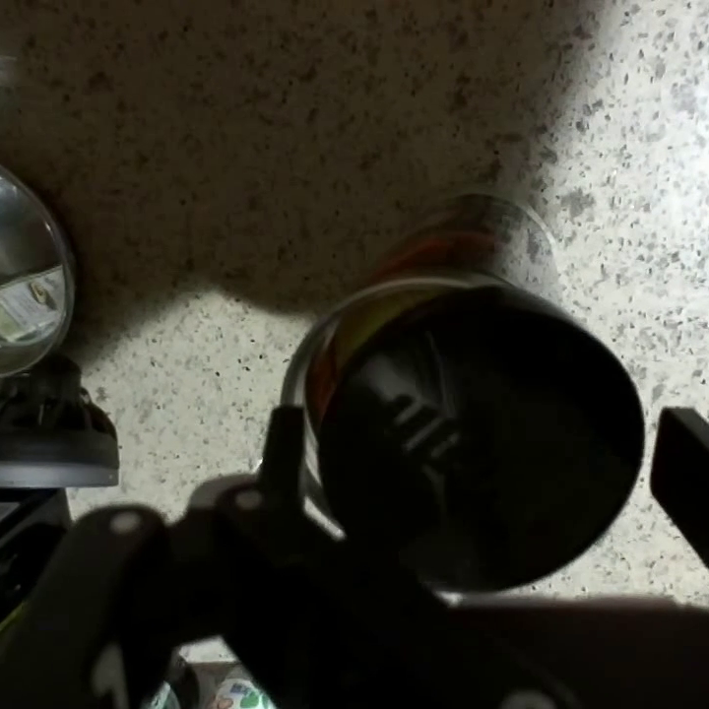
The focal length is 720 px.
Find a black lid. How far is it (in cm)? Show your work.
Position in the image: (483, 424)
Edges: (348, 365), (617, 514)
Apparent size = √((617 - 348)² + (514 - 365)²) = 308 px
Physical size ≈ 6.8 cm
Distance from the camera = focal length · physical size / apparent size = 720 · 6.8 / 308 = 15.9 cm
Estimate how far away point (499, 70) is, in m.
0.34
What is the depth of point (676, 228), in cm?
34.8
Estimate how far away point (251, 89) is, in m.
0.37
